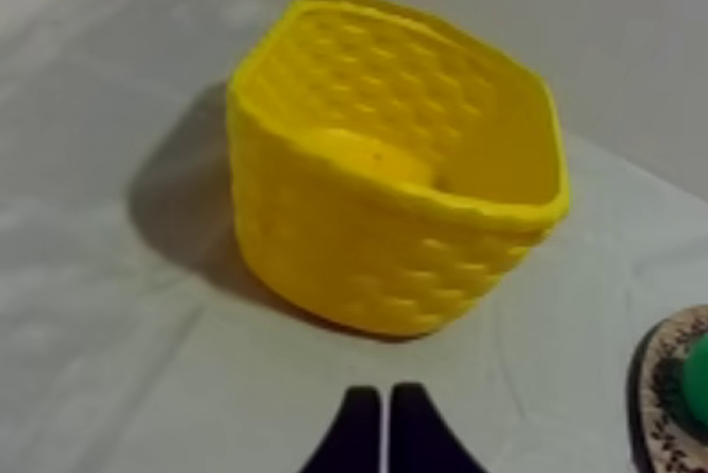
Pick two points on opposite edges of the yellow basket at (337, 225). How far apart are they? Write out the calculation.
True size ~ 17.1 cm
Opposite edges: (230, 85), (526, 250)
Size in pixels = sqrt((526 - 230)**2 + (250 - 85)**2) = 339 px
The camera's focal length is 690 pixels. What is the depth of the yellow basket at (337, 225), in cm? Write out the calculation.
Depth = focal length * true size / size in pixels = 690 * 17.1 / 339 = 34.8 cm
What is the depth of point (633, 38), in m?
0.64
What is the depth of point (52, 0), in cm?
57.4
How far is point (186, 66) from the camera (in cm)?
56.6
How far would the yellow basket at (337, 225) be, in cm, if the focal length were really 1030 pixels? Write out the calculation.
Depth = focal length * true size / size in pixels = 1030 * 17.1 / 339 = 52.0 cm
